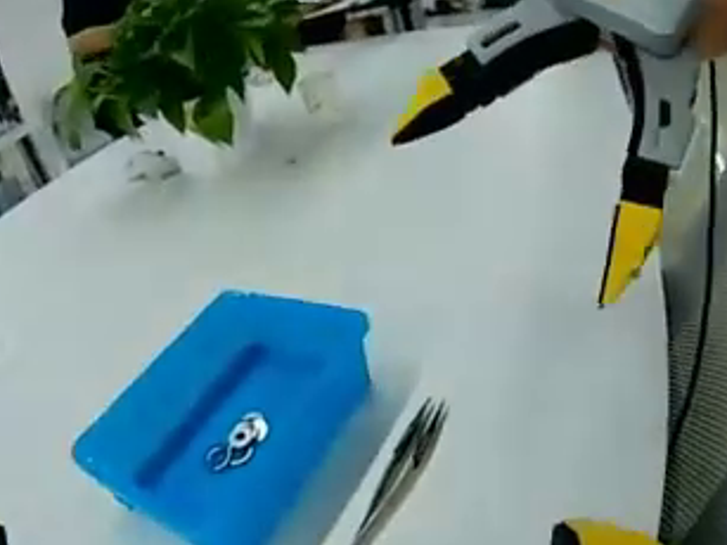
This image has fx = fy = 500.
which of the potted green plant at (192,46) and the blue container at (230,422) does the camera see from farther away My answer is the potted green plant.
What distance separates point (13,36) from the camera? About 279.7 centimetres.
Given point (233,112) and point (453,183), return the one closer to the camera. The closer one is point (453,183).
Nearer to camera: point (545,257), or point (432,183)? point (545,257)
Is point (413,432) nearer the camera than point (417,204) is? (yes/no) yes
